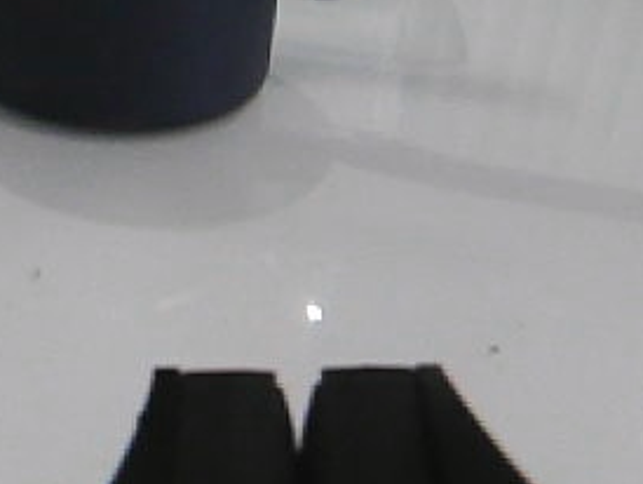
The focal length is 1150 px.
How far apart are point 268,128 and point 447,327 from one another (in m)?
0.163

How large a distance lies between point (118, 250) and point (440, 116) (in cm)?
21.5

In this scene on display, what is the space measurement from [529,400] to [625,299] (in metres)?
0.089

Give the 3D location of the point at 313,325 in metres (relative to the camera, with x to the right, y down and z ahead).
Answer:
(-0.003, 0.031, 0.433)

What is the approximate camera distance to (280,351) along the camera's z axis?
0.417m

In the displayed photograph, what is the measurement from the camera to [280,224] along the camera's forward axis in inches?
19.25

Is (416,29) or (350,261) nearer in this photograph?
(350,261)

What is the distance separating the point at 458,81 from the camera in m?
0.642

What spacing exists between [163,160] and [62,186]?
51 mm

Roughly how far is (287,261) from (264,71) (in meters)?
0.151

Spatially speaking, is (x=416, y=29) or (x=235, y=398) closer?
(x=235, y=398)

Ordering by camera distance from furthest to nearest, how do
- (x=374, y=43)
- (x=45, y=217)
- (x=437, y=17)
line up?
(x=437, y=17) > (x=374, y=43) > (x=45, y=217)

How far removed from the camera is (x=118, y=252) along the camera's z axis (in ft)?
1.485

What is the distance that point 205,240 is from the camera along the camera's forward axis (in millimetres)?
470

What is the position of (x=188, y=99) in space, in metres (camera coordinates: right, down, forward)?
(-0.062, -0.066, 0.533)

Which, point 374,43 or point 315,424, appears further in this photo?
point 374,43

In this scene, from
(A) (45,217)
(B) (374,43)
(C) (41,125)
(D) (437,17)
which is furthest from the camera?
(D) (437,17)

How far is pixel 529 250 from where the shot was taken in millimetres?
502

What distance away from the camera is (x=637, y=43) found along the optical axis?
733mm

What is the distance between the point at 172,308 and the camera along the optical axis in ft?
1.404

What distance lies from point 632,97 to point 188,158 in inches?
10.89

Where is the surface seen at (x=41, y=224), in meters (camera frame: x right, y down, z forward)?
(-0.113, -0.007, 0.461)

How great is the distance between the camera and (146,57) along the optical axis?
507mm
